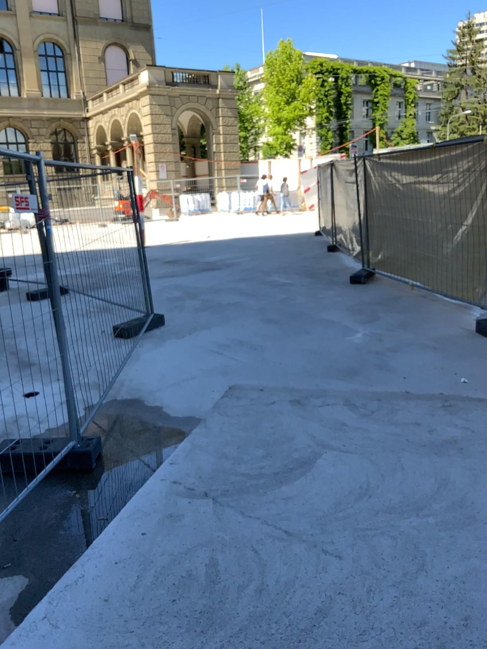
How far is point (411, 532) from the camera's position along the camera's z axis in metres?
2.50

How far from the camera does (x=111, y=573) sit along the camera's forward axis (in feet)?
7.56

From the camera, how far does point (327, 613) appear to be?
200cm

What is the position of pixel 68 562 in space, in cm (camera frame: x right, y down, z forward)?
(-85, 116, 264)

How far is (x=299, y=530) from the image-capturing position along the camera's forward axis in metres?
2.56

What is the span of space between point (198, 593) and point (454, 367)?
3.37 m

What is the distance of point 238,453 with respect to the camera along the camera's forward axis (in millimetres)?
3418

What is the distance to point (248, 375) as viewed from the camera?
4914 millimetres

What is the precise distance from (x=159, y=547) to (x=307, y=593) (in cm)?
71

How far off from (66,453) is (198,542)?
4.71ft

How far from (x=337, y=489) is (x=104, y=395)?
246 centimetres

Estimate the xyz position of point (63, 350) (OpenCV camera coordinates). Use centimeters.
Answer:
(-114, 17, 343)

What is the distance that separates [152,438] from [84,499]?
835 mm

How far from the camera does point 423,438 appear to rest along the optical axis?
137 inches

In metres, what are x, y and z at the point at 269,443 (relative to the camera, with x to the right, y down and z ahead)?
(0.16, 0.79, 3.54)

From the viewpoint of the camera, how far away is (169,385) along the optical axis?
15.8 ft

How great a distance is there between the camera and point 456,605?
202 centimetres
